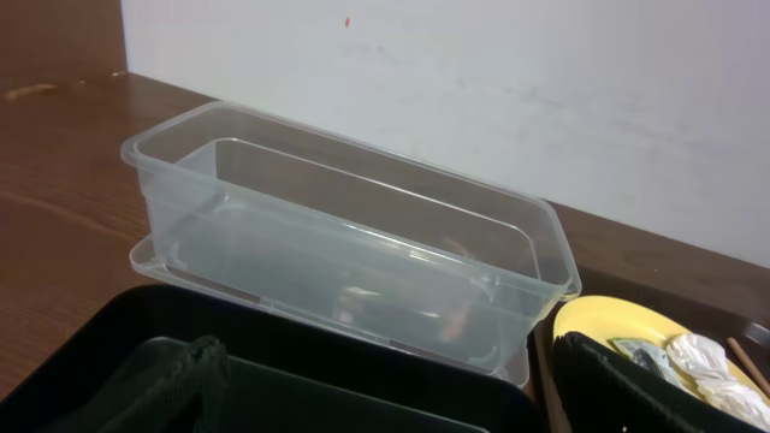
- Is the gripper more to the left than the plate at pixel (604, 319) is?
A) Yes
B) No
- A
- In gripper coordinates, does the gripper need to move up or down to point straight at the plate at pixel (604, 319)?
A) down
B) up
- A
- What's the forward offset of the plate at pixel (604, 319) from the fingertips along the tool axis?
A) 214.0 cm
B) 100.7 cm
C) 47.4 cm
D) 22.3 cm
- D
